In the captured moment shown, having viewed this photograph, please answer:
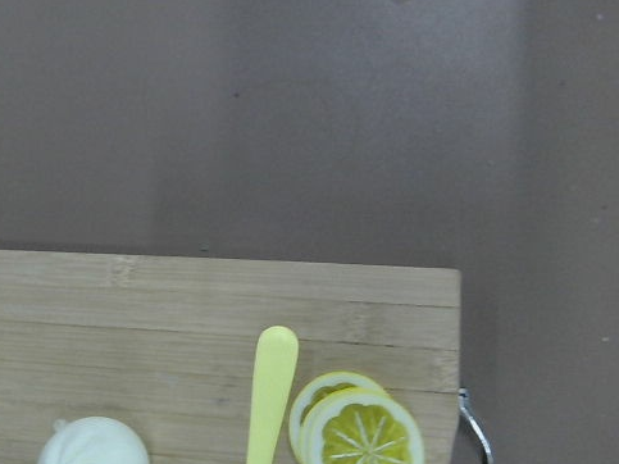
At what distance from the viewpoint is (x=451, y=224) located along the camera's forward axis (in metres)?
0.340

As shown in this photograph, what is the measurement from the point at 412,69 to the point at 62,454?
28.5 centimetres

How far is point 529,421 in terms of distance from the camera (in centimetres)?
32.3

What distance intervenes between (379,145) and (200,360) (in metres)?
0.160

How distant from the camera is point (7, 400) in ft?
1.072

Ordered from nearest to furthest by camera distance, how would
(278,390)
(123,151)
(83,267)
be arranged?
(278,390)
(83,267)
(123,151)

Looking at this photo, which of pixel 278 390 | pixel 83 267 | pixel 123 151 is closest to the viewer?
pixel 278 390

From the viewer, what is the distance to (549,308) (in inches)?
13.01

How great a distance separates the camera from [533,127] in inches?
13.55

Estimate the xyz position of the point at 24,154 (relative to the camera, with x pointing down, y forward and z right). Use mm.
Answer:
(-49, 361, -178)

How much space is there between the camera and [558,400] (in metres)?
0.324

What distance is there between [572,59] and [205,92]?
21.2 cm

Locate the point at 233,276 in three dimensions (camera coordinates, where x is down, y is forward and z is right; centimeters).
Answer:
(2.5, 32.8, -4.2)

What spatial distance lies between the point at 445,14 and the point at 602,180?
0.130 metres

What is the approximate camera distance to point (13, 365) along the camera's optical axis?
32.9 cm

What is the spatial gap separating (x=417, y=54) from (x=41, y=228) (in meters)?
0.248

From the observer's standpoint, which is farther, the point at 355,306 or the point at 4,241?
the point at 4,241

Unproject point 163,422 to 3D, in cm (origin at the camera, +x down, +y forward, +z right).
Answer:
(10.5, 32.0, -8.1)

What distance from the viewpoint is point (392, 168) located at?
1.136 ft

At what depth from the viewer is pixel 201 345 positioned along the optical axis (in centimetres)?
32.4

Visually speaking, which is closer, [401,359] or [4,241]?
[401,359]

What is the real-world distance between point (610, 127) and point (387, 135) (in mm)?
122

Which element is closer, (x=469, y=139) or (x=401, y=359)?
(x=401, y=359)
